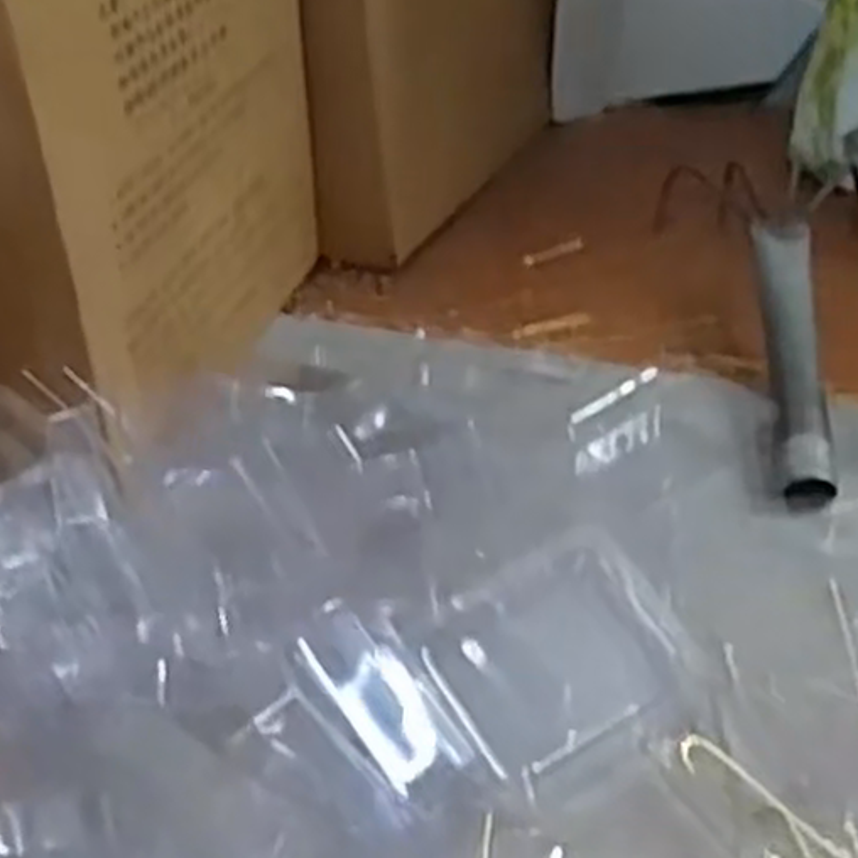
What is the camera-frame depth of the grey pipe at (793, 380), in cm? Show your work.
Edge pixels: (778, 219), (808, 509)
True size across the line of sight ≈ 14.5 cm
Size in the image = √((808 − 778)² + (509 − 219)²) = 292 px
Focal length ≈ 1280 px
Depth = focal length × true size / size in the image = 1280 × 14.5 / 292 = 63.6 cm
